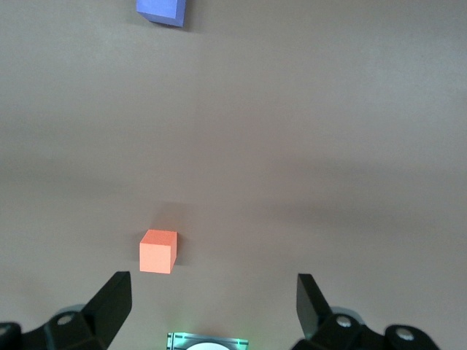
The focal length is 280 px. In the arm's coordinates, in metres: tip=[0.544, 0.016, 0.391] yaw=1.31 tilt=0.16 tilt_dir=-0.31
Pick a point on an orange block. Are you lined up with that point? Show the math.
Orange block: pixel (157, 244)
Where the gripper would land: (229, 151)
Gap right in the image ≈ -0.139 m
Gap up in the image ≈ -0.170 m
Image right, in the arm's axes = (cos(yaw), sin(yaw)) = (cos(1.31), sin(1.31)) = (0.258, 0.966)
Image up, in the arm's axes = (-sin(yaw), cos(yaw)) = (-0.966, 0.258)
Move = gap right × image right + gap up × image up = -0.139 × (0.258, 0.966) + (-0.170) × (-0.966, 0.258) = (0.128, -0.178) m
New position = tip + move = (0.544, 0.016) + (0.128, -0.178) = (0.672, -0.162) m
Length of the move = √(0.128² + (-0.178)²) = 0.219 m
Lined up (within 0.02 m)? 0.219 ≥ 0.02, so no
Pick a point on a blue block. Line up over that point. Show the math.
Blue block: pixel (159, 11)
Where the gripper would land: (229, 151)
Gap right in the image ≈ -0.099 m
Gap up in the image ≈ 0.227 m
Image right, in the arm's axes = (cos(yaw), sin(yaw)) = (cos(1.31), sin(1.31)) = (0.258, 0.966)
Image up, in the arm's axes = (-sin(yaw), cos(yaw)) = (-0.966, 0.258)
Move = gap right × image right + gap up × image up = -0.099 × (0.258, 0.966) + 0.227 × (-0.966, 0.258) = (-0.245, -0.037) m
New position = tip + move = (0.544, 0.016) + (-0.245, -0.037) = (0.299, -0.021) m
Length of the move = √((-0.245)² + (-0.037)²) = 0.248 m
Already lined up (within 0.02 m)? 0.248 ≥ 0.02, so no
